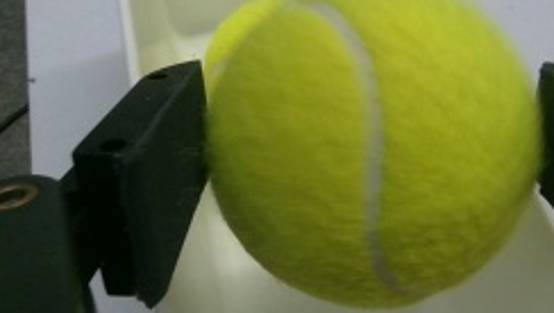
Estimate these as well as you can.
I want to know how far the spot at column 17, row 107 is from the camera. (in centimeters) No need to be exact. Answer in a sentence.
Measured from the camera, the spot at column 17, row 107 is 104 centimeters away.
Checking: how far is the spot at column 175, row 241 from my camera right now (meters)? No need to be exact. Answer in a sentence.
Relative to the camera, the spot at column 175, row 241 sits at a depth of 0.09 meters.
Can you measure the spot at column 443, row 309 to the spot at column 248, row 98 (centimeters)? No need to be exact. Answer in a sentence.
Between the spot at column 443, row 309 and the spot at column 248, row 98, the distance is 13 centimeters.
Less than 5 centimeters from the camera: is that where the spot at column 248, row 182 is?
No.
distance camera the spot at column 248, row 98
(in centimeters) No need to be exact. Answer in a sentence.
From where the picture was taken, the spot at column 248, row 98 is about 9 centimeters away.
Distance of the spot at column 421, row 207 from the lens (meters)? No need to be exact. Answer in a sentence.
The distance between the lens and the spot at column 421, row 207 is 0.08 meters.
